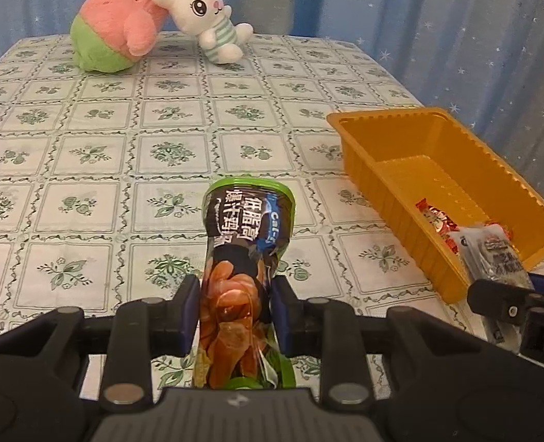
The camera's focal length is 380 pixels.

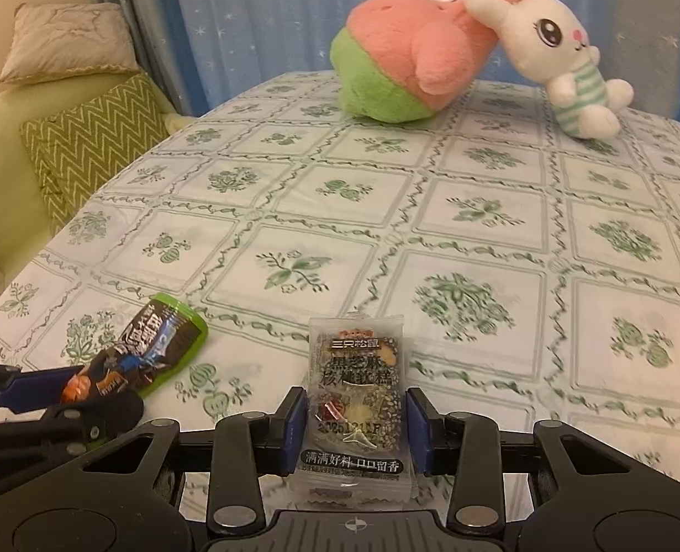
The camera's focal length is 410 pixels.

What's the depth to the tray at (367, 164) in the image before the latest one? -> 14.6 in
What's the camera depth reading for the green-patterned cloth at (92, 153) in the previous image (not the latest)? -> 16.1 in
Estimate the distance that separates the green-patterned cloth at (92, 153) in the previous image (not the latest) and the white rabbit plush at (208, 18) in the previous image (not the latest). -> 12.1 in
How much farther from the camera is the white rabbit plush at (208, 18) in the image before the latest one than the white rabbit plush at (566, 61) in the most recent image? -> 10.0 in
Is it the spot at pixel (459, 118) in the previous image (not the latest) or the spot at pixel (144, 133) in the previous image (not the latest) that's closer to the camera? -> the spot at pixel (144, 133) in the previous image (not the latest)
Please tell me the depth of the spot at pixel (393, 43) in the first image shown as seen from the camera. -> 35.6 in
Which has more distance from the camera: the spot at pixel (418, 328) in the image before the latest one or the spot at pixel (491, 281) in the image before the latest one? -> the spot at pixel (491, 281) in the image before the latest one
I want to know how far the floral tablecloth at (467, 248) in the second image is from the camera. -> 9.2 in
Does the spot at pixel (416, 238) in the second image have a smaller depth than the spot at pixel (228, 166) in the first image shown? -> yes
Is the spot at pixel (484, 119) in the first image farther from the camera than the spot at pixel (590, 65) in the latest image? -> yes
